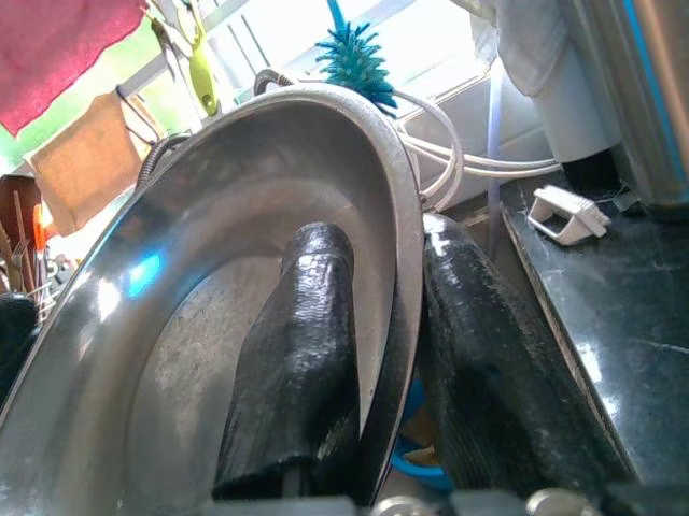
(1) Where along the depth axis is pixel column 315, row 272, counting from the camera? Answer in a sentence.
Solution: From the viewpoint of this photo, pixel column 315, row 272 is 7.3 cm away.
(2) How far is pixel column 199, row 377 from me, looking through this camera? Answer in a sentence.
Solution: Pixel column 199, row 377 has a depth from the camera of 17.8 cm.
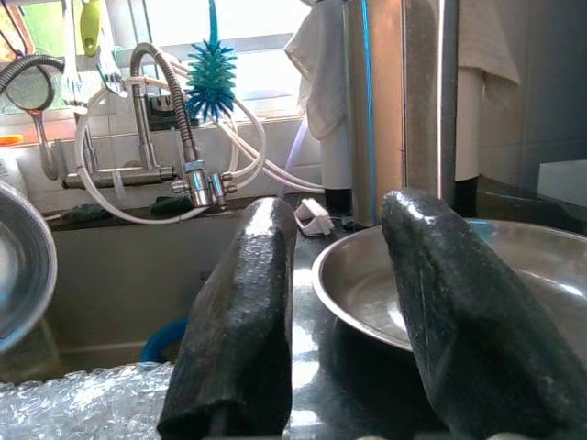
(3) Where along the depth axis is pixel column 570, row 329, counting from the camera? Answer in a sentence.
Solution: From the viewpoint of this photo, pixel column 570, row 329 is 20.2 cm away.
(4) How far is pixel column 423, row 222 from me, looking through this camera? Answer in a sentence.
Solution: Pixel column 423, row 222 has a depth from the camera of 7.3 cm.
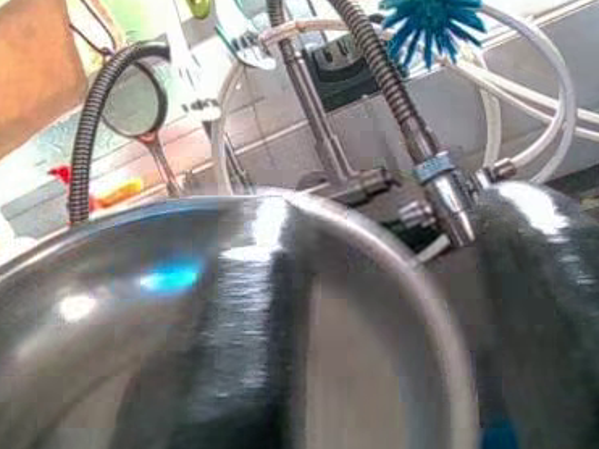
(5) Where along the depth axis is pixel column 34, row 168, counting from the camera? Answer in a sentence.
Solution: From the viewpoint of this photo, pixel column 34, row 168 is 83.2 cm away.
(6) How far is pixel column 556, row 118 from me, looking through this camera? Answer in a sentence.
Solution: Pixel column 556, row 118 has a depth from the camera of 34.9 cm.
